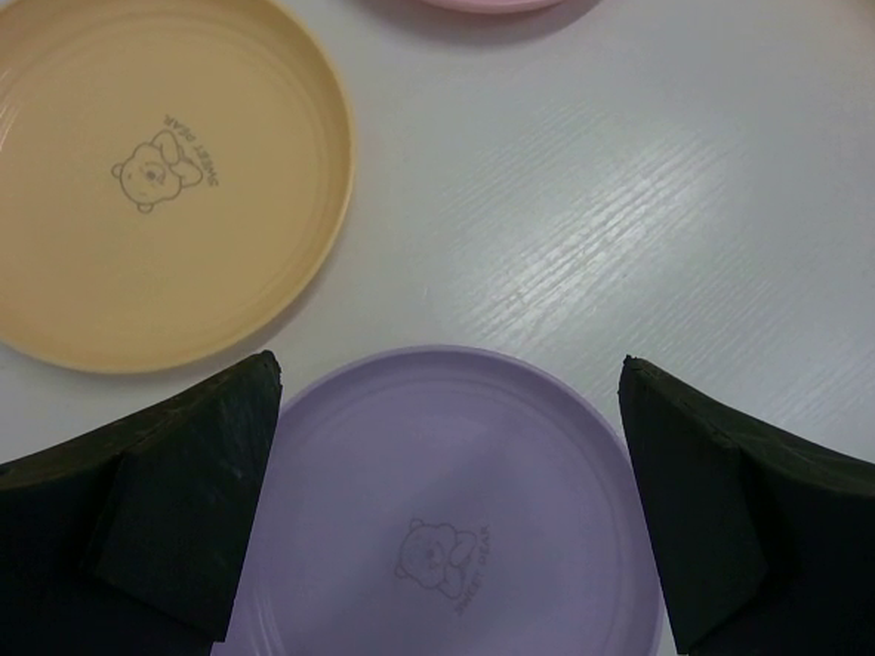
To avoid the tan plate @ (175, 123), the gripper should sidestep right.
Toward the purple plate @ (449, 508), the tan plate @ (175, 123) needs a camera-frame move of 14 centimeters right, 19 centimeters down and 2 centimeters back.
